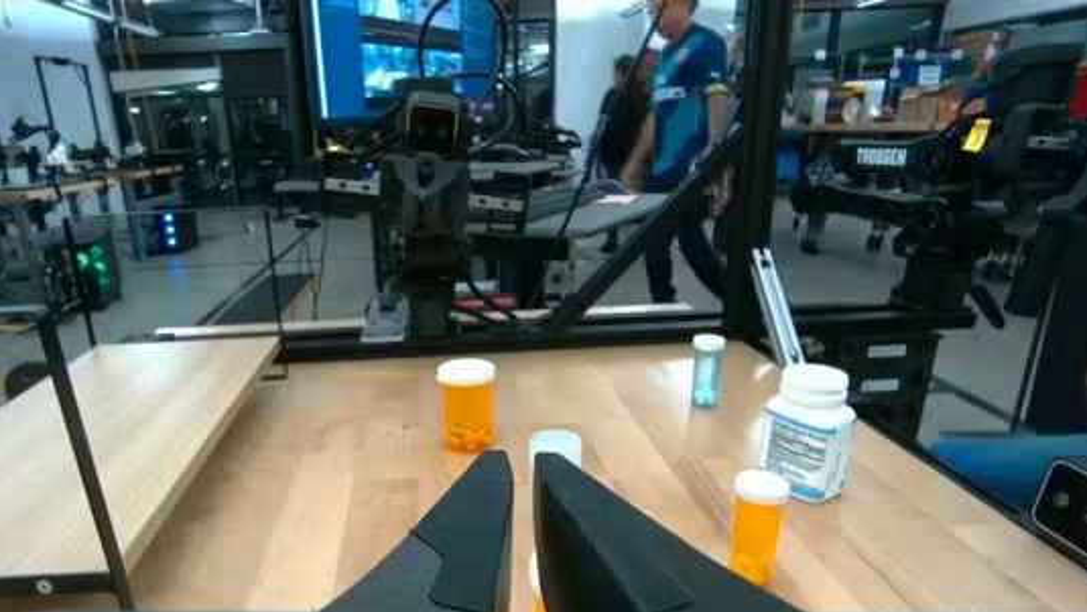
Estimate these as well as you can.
Keeping the camera still, which direction would the bottle seen at 805,448 have to move to be centred left-to-right in the image? Choose left or right.
a. right b. left
-> b
Express, in the camera's frame, the shift needed to bring the cap seen at 760,486 to the location of the bottle seen at 805,448: left/right, up/down, forward/back.
a. 0.069 m to the left; 0.010 m up; 0.085 m forward b. 0.069 m to the right; 0.010 m up; 0.085 m forward
-> b
